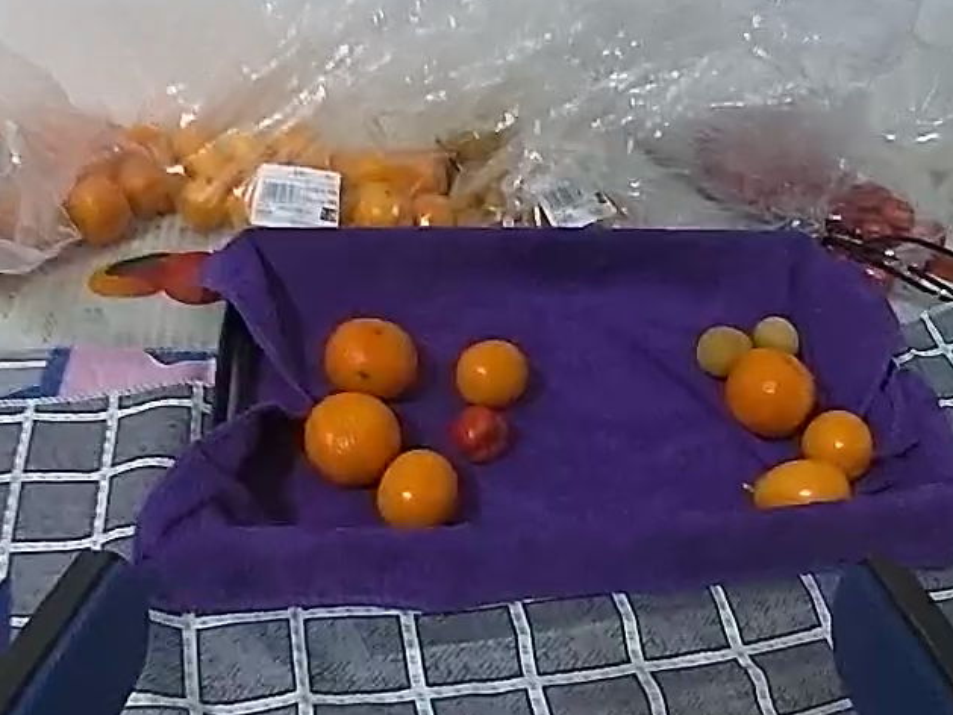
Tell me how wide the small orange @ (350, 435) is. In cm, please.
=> 3.8 cm
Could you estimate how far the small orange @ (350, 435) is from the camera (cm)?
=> 37.6 cm
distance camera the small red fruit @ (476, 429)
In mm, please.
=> 399 mm
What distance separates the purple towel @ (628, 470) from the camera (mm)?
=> 412 mm
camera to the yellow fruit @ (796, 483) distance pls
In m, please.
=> 0.380 m
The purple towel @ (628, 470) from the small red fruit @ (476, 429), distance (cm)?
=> 7.2 cm
